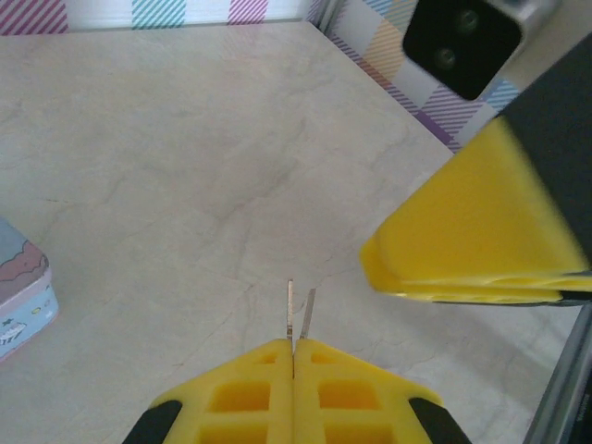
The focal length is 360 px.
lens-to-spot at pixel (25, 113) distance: 14.9 in
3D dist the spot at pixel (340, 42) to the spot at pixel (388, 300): 24.7 in
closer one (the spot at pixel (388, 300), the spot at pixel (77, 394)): the spot at pixel (77, 394)
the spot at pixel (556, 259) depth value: 2.6 in
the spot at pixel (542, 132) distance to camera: 2.8 in
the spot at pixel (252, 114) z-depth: 20.1 in
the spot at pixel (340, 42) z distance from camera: 31.5 in
